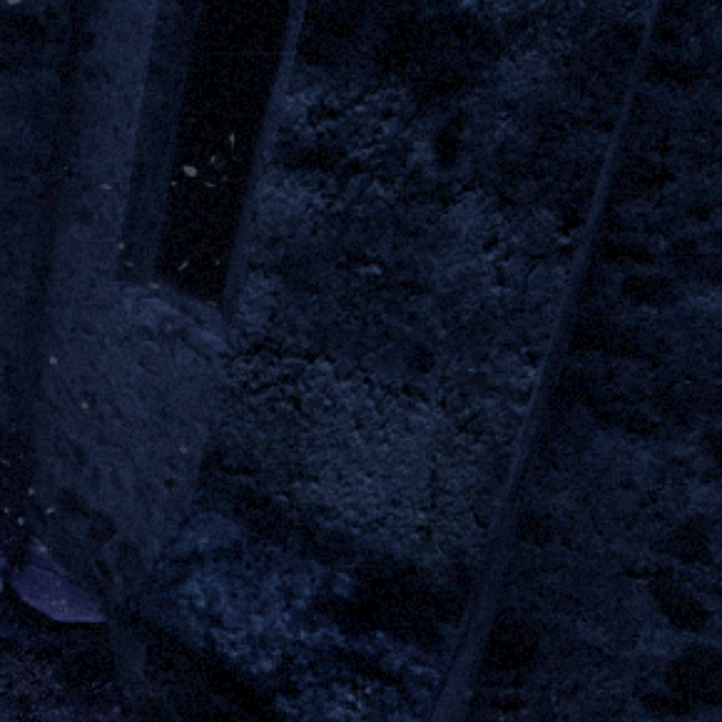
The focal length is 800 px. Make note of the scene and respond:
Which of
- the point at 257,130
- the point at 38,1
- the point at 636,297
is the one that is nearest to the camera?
the point at 636,297

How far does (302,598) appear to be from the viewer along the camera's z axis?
165cm

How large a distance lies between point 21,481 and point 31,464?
7.6 inches

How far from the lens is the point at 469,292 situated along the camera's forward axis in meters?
1.50

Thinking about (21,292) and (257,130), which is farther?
(21,292)

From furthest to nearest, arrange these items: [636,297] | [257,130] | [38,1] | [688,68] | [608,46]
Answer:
1. [38,1]
2. [257,130]
3. [636,297]
4. [688,68]
5. [608,46]

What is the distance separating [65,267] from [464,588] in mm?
3402

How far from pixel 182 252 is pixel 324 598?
7.74 feet

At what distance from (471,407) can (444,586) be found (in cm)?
35

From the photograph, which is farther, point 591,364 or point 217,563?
point 591,364

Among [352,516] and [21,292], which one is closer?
[352,516]

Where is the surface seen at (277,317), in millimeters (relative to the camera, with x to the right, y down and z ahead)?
(-177, -98, 1641)

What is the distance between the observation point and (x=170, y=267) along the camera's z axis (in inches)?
148

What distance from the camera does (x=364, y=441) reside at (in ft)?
5.32

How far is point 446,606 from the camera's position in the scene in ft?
5.32

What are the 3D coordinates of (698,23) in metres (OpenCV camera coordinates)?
(0.95, -0.97, 2.24)

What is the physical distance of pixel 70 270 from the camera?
4.26 meters

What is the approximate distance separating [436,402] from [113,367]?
281 cm

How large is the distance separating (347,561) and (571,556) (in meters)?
1.31

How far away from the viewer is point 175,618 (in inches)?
64.6

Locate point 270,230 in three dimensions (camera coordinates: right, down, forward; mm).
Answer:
(-192, -276, 1614)

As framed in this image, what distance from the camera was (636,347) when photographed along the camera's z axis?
2.55m

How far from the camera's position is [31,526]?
477 centimetres
